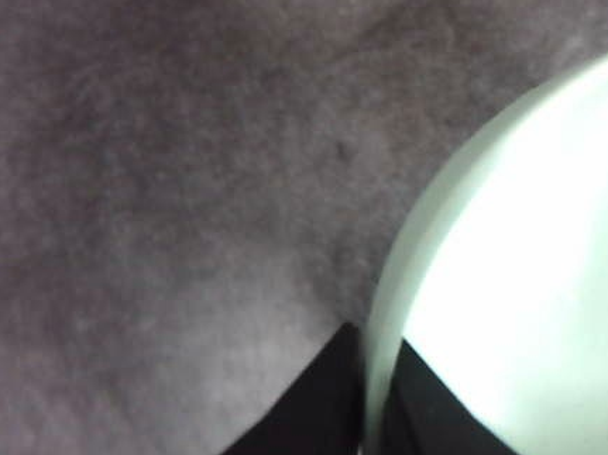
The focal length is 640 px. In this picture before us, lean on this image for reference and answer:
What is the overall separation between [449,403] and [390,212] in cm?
7.2

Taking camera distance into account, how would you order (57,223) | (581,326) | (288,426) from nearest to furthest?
(288,426), (57,223), (581,326)

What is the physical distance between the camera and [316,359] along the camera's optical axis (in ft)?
0.36

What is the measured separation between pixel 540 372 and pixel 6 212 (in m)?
0.12

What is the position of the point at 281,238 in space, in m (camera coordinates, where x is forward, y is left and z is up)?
(0.150, 0.005, -0.003)

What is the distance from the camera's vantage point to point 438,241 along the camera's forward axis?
0.296 feet

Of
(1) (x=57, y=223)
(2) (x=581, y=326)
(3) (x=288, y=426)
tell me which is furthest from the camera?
(2) (x=581, y=326)

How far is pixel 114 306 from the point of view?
0.14m

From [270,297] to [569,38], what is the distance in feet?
0.33

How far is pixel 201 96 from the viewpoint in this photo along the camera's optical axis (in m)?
0.14

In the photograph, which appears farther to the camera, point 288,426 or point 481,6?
point 481,6

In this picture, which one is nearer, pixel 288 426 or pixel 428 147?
pixel 288 426

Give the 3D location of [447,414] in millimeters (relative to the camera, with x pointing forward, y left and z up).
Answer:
(86, -19, -25)

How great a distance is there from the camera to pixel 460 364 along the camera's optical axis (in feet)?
0.48

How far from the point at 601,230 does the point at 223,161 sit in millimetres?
95

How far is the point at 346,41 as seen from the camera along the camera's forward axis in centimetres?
14.6

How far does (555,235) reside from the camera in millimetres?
155

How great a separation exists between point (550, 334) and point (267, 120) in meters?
0.09

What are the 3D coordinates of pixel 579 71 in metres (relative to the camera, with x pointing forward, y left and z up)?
(0.100, -0.045, 0.026)

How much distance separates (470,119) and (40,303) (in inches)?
4.18

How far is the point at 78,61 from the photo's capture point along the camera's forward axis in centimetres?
13.4

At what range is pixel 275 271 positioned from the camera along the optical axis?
0.496 feet
